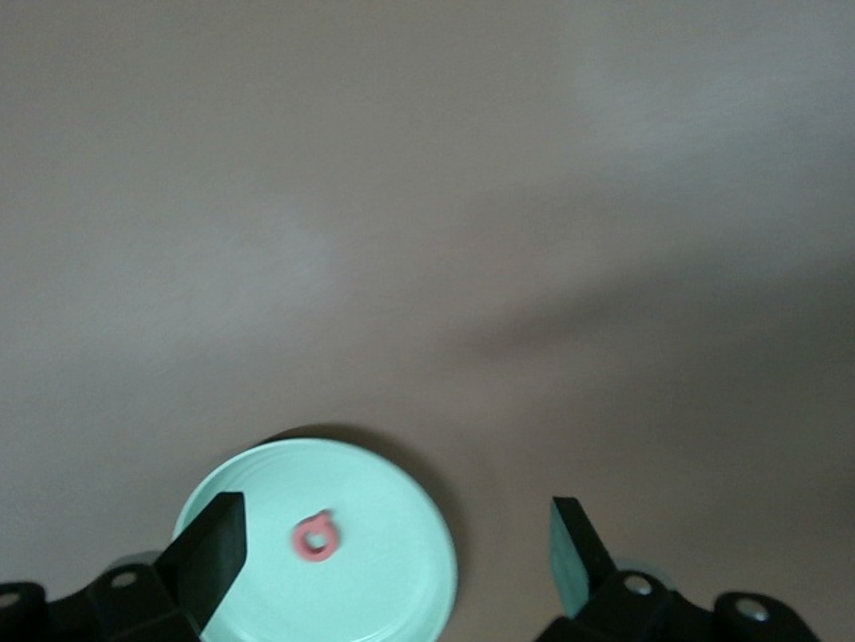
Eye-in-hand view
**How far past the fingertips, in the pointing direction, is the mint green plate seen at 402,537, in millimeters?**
203 mm more.

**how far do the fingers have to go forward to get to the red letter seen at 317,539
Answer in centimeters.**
It's 20.6 cm.

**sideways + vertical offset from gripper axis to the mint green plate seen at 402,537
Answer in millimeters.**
It's 11 mm left and 109 mm down.

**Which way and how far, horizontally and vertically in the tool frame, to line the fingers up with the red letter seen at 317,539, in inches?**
It's 2.9 in left and 4.4 in down in the gripper's frame.

